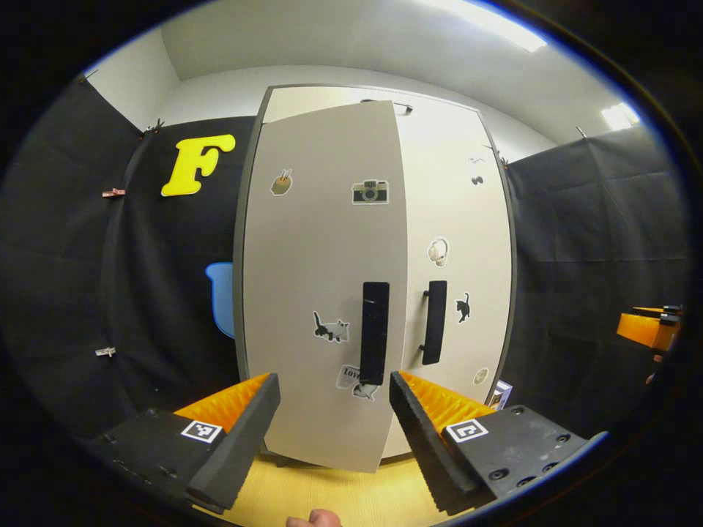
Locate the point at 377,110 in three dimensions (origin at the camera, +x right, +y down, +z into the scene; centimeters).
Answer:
(5.0, -29.6, 31.7)

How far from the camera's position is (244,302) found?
1.179ft

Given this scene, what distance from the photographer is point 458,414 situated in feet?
0.264

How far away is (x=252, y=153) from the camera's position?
14.81 inches

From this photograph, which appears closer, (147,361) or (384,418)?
(384,418)

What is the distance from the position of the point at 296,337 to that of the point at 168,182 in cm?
91.6

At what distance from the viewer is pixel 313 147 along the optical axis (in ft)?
1.132

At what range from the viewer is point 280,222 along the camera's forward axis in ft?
1.154

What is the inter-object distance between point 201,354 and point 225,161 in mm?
888

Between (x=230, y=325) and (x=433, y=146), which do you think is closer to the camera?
(x=433, y=146)

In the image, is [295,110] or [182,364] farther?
[182,364]

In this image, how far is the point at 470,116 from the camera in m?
0.425

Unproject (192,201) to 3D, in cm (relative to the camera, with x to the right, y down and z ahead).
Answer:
(-61.3, -27.9, 73.4)

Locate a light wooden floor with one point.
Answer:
[335, 486]

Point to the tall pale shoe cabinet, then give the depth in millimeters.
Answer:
(452,241), 396 millimeters

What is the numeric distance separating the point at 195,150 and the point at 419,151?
36.31 inches

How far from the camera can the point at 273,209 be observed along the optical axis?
1.167 feet

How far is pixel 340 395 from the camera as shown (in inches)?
12.36

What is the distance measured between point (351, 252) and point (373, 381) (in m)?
0.217
